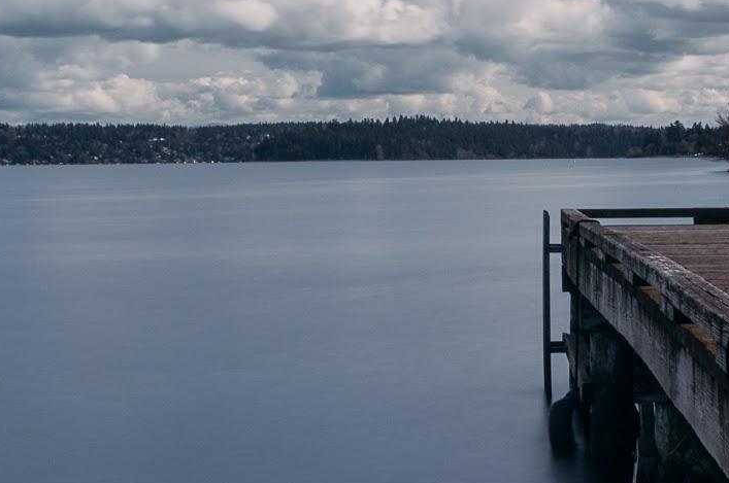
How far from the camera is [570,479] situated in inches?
617

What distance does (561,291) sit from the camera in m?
34.2

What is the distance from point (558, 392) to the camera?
21574mm

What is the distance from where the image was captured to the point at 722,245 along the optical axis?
582 inches

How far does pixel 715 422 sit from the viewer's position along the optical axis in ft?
24.3

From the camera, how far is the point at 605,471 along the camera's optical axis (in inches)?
619

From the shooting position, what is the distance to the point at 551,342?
2083cm

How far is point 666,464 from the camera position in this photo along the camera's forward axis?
10777 millimetres

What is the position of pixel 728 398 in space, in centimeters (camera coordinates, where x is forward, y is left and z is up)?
(694, -191, -83)

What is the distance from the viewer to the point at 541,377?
22.9m
